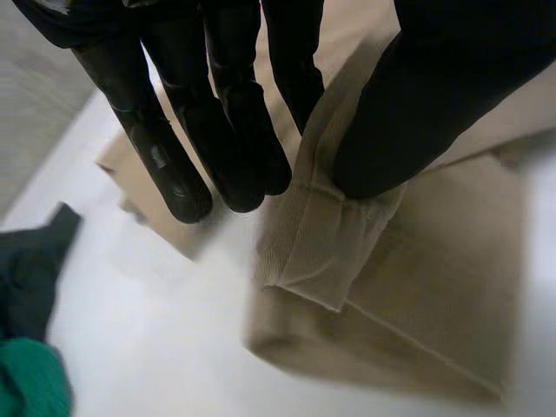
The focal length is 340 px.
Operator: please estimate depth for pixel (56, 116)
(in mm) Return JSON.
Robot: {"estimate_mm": 635}
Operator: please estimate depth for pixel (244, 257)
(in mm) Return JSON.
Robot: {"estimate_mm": 239}
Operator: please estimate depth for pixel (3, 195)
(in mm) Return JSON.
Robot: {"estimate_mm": 604}
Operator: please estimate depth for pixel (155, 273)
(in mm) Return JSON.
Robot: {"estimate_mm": 280}
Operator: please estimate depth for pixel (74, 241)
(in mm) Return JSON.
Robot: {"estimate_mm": 382}
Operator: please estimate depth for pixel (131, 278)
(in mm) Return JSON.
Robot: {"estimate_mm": 293}
